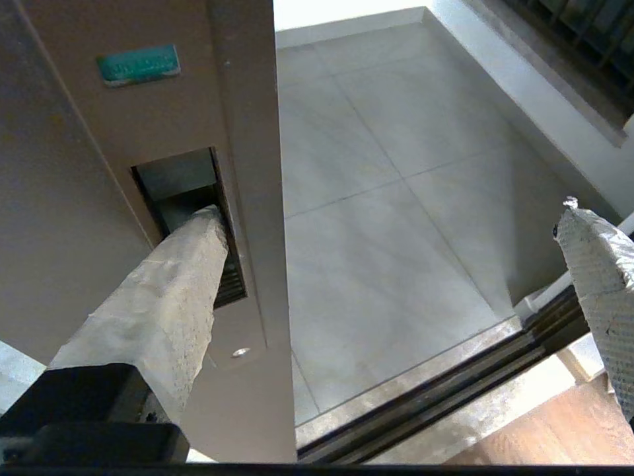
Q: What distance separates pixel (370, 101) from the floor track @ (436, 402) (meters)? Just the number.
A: 1.09
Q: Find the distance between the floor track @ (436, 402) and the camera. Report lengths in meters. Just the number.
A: 1.08
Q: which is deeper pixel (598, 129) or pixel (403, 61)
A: pixel (403, 61)
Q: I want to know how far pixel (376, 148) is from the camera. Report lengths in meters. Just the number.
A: 1.51
